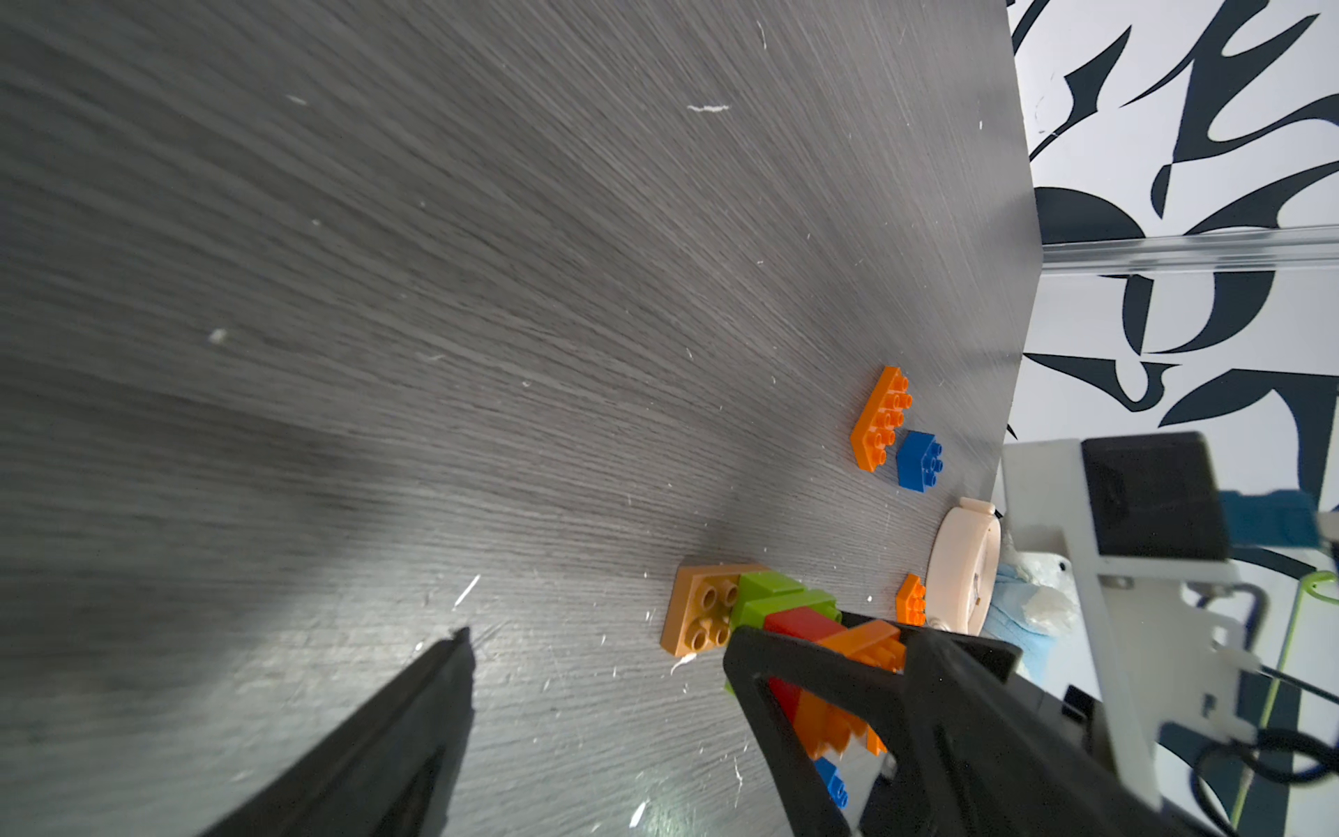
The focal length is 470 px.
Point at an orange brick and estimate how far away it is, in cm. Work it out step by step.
Pixel: (881, 420)
Endpoints: (859, 467), (901, 374)
Span in the image = √((901 − 859)² + (467 − 374)²) = 102 px
Real span ≈ 6.8 cm
Distance = focal length × real span ÷ span in the image = 470 × 6.8 ÷ 102 = 31.3 cm
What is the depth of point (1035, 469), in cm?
13.5
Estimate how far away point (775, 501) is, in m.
0.248
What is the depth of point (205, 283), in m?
0.089
